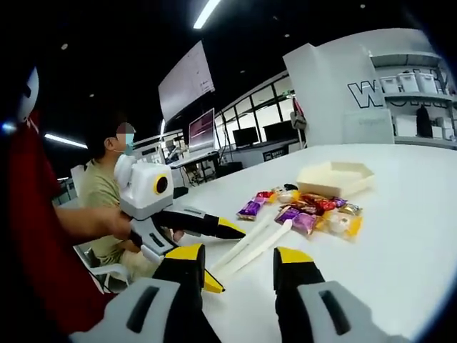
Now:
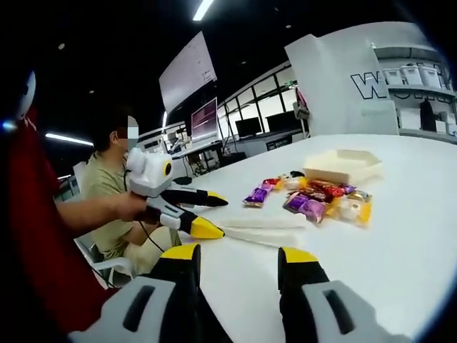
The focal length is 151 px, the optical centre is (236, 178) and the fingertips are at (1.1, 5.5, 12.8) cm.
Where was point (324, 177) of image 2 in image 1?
[316, 191]
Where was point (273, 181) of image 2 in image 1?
[267, 194]
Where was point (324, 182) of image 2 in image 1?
[316, 196]
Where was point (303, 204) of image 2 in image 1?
[294, 217]
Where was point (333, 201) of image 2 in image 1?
[324, 214]
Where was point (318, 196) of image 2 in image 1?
[309, 210]
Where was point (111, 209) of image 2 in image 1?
[104, 224]
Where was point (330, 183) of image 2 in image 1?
[321, 196]
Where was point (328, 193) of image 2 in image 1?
[319, 207]
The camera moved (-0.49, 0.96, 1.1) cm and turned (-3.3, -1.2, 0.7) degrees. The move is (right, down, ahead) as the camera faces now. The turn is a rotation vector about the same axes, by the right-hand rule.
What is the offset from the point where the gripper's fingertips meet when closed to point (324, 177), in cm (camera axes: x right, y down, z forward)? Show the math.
Same point in image 1: (316, 191)
Lens distortion: too large to triangulate
Depth by eye ≈ 27.2 cm
Right of the camera ≈ 17.9 cm
Down from the camera ≈ -0.3 cm
From the fingertips = (right, down, depth) - fingertips = (17.9, -0.3, 27.2) - (1.1, 5.5, 12.8) = (16.8, -5.8, 14.4) cm
Between the fingers? no
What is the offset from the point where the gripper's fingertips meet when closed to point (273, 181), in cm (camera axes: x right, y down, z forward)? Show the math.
Same point in image 1: (267, 194)
Lens distortion: small
Corrected for the turn = (267, 194) rotated by (3.3, 1.2, -0.7) degrees = (270, 185)
Parallax in y = 185 - 181 = 4 px, too small to triangulate
Depth by eye ≈ 35.3 cm
Right of the camera ≈ 8.8 cm
Down from the camera ≈ 0.5 cm
From the fingertips = (right, down, depth) - fingertips = (8.8, 0.5, 35.3) - (1.1, 5.5, 12.8) = (7.7, -5.0, 22.5) cm
Between the fingers? no
